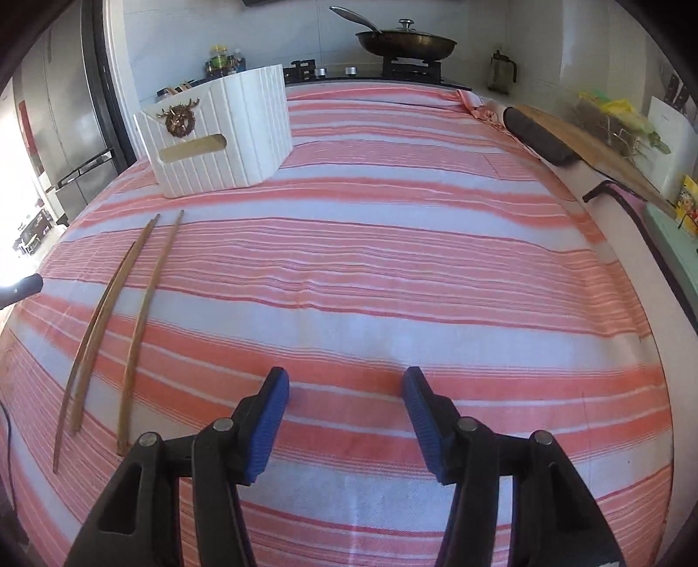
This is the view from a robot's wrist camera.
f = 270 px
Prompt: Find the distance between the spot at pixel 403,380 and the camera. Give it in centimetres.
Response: 11.5 centimetres

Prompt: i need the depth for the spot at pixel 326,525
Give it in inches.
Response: 3.3 inches

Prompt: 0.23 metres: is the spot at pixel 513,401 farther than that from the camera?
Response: no

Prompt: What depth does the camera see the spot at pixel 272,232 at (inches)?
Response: 7.8 inches

